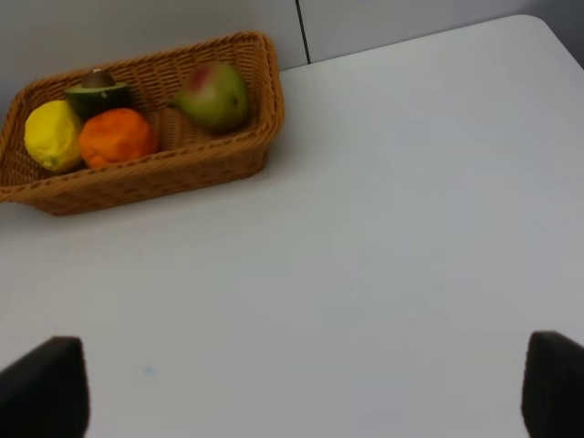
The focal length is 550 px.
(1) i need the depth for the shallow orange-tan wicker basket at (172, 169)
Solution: roughly 50.2 cm
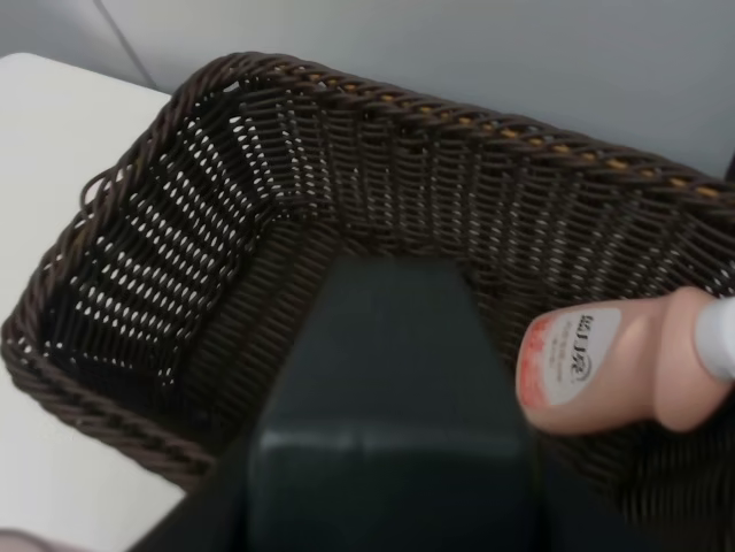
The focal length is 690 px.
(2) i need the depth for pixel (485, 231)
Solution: roughly 33.2 cm
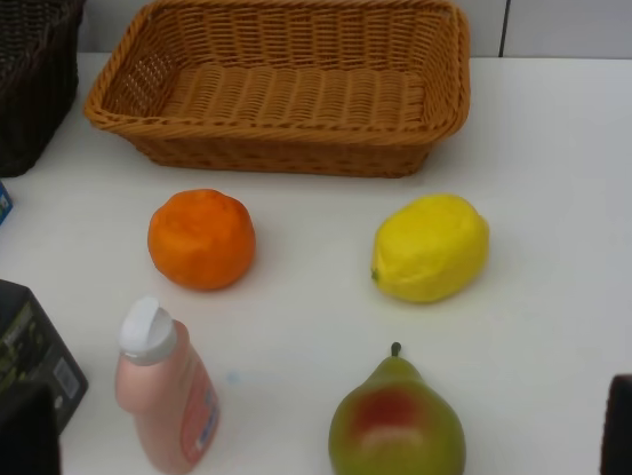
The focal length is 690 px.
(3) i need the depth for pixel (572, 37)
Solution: roughly 62.9 cm
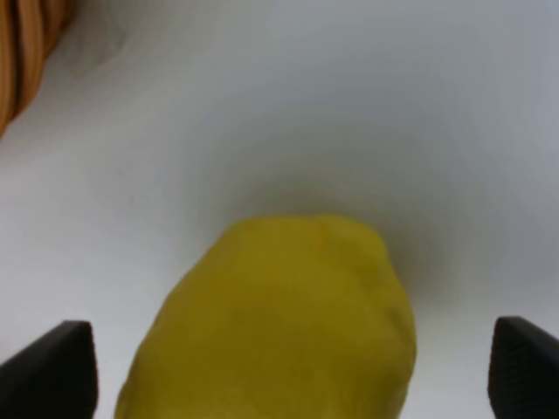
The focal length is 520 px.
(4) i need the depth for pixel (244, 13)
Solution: roughly 13.9 cm
